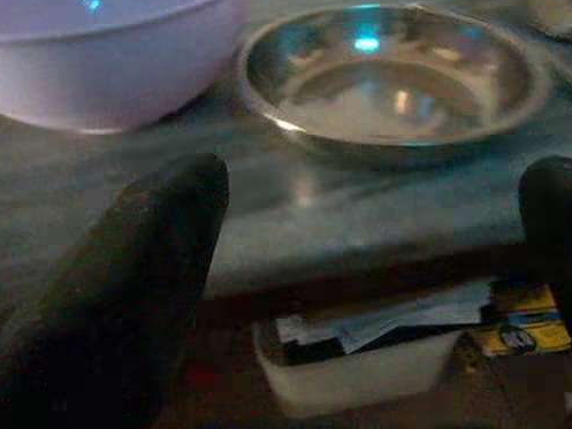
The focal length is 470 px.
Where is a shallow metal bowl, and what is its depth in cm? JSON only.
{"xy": [380, 84], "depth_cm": 25.0}
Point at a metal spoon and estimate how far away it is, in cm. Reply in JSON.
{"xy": [556, 15], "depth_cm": 31.6}
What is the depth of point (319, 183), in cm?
19.6
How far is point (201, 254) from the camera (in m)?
0.087
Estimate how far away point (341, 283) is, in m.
0.177
